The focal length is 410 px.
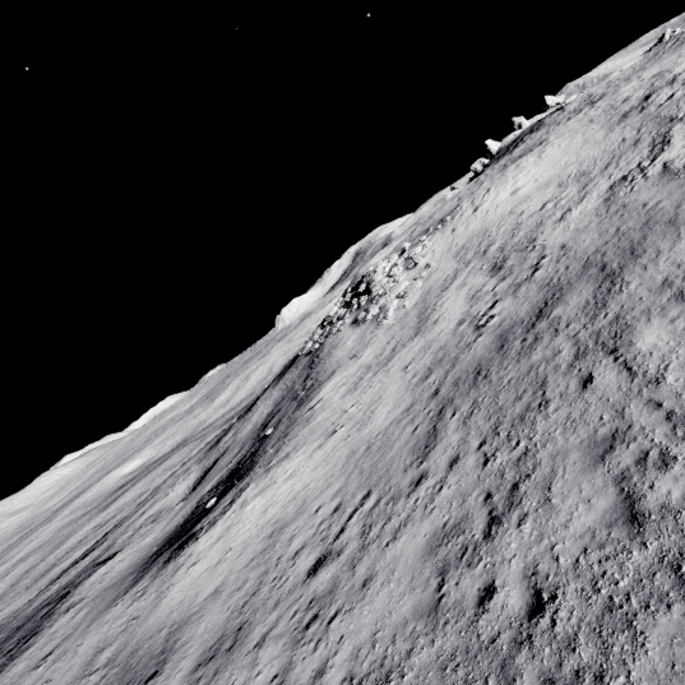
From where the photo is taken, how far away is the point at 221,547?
1672 cm

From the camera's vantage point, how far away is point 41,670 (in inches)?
725

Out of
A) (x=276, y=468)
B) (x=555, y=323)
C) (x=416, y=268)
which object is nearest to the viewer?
(x=555, y=323)

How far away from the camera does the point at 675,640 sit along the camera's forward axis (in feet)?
16.5

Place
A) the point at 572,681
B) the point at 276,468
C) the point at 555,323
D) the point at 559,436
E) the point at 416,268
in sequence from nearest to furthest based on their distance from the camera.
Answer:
the point at 572,681, the point at 559,436, the point at 555,323, the point at 276,468, the point at 416,268

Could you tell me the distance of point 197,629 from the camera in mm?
13255

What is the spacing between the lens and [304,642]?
31.7 ft

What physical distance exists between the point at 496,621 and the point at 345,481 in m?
8.26

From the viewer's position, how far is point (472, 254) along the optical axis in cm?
2424

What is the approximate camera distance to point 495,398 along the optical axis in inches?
483

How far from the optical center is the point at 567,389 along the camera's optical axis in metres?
10.4

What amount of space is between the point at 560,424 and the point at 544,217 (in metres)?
15.2

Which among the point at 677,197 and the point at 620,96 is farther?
the point at 620,96

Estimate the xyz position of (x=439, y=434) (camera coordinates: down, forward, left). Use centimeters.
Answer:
(297, 1291, -315)

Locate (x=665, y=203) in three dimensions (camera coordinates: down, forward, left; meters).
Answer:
(-5.03, 14.14, -11.71)

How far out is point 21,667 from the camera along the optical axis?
67.0 feet

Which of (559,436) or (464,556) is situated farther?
(559,436)

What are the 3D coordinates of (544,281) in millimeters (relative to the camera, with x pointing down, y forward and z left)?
(-2465, 16060, -8187)

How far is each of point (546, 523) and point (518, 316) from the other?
9.24 metres

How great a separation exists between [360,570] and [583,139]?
1162 inches

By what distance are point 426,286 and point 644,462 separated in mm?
19444

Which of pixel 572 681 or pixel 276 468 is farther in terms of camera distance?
pixel 276 468

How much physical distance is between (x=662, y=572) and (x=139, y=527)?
37301 millimetres
